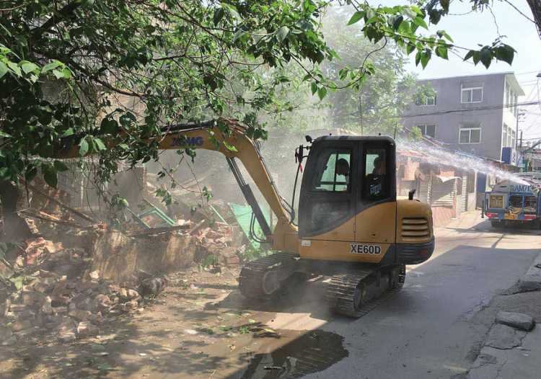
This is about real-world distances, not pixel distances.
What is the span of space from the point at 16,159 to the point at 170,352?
3.04 m

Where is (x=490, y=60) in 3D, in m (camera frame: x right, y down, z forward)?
(1.77, -1.04, 3.36)

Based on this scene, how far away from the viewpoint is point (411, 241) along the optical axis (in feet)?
22.4

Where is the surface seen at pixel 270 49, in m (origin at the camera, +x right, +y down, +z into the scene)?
(0.00, -1.31, 3.88)

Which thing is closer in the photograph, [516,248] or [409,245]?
[409,245]

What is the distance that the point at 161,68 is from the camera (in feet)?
21.4

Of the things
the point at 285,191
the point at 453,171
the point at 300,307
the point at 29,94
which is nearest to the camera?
the point at 29,94

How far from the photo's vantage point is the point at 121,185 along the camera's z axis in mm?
13234

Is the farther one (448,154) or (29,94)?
(448,154)

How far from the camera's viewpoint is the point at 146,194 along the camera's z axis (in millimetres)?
13023

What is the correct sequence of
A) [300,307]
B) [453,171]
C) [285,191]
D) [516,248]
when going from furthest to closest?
[453,171] → [285,191] → [516,248] → [300,307]

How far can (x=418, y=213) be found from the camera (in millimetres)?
6875

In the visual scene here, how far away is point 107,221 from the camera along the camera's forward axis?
10328 millimetres

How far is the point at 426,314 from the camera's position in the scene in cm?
697

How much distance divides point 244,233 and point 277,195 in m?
4.26

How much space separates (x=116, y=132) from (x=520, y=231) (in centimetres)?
1897

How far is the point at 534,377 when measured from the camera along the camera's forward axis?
4297 millimetres

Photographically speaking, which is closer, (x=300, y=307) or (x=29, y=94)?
(x=29, y=94)

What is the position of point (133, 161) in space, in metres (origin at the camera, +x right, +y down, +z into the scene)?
(-1.86, -0.38, 5.64)

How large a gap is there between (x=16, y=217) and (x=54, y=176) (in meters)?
5.55

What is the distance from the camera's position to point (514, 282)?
359 inches

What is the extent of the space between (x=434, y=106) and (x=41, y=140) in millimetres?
34918

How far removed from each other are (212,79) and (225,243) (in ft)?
21.9
